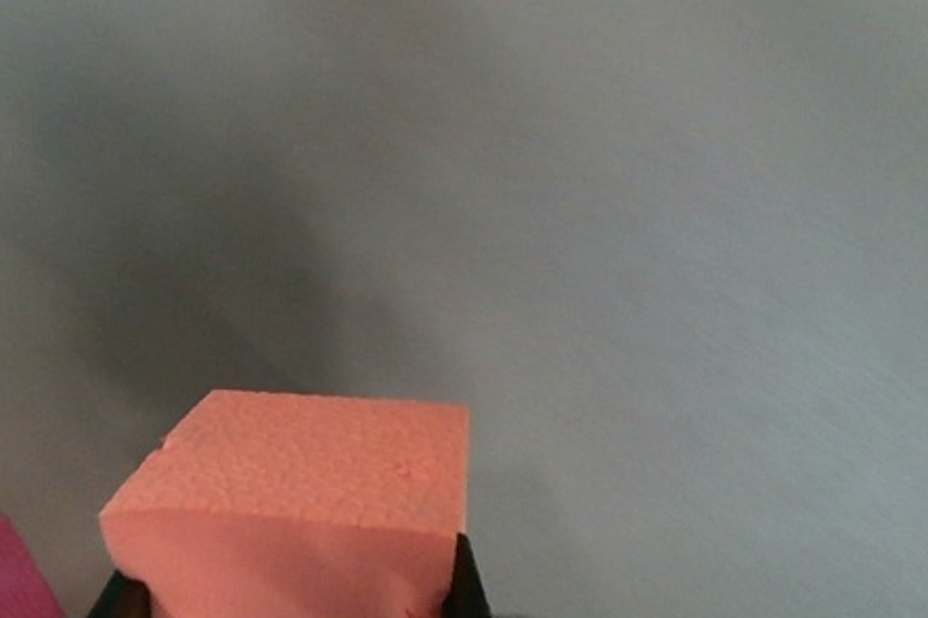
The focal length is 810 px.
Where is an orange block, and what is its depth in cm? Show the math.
Position in the image: (298, 493)
Endpoints: (147, 583), (449, 583)
Span in the image = 449 - 147 = 302 px
Actual span ≈ 5.1 cm
Depth = focal length * actual span / span in the image = 810 * 5.1 / 302 = 13.7 cm
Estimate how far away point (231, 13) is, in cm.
28.2
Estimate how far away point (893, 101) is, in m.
0.24
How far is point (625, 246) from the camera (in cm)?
26.0
